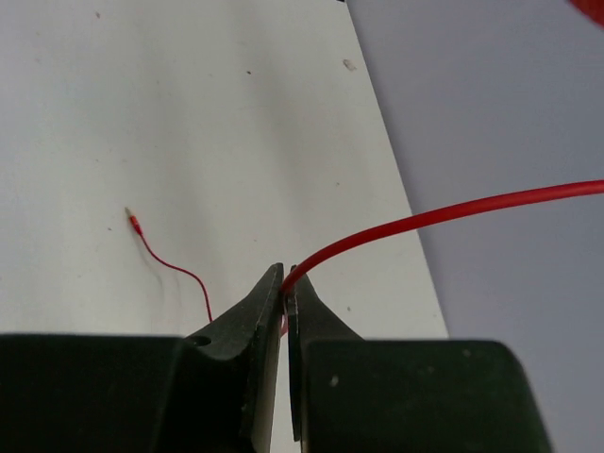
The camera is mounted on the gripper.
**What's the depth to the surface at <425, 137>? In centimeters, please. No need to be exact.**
About 67 centimeters.

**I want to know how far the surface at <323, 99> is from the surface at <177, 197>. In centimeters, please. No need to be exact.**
About 33 centimeters.

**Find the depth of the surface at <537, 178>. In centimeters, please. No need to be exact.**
About 54 centimeters.

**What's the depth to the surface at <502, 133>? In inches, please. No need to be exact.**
About 22 inches.

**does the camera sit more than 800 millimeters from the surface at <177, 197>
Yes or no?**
No.

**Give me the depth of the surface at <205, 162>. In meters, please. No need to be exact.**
About 0.50 meters.

